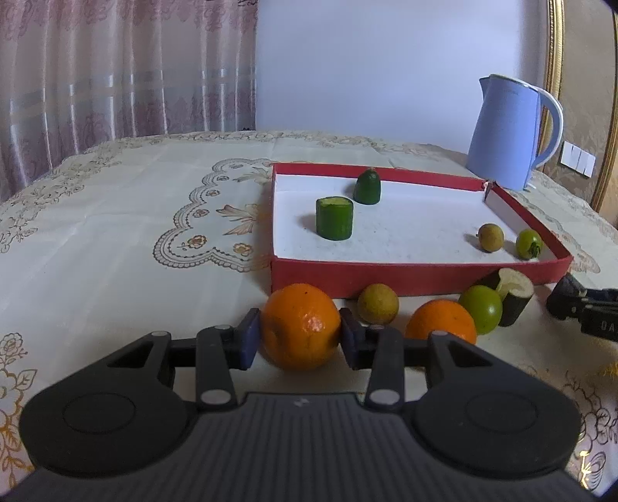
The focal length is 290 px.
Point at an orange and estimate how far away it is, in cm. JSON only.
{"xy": [301, 326], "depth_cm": 12.5}
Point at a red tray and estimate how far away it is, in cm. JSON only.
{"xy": [421, 276], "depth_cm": 18.5}
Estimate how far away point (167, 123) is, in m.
0.845
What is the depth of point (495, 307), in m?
0.156
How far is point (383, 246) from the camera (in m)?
0.250
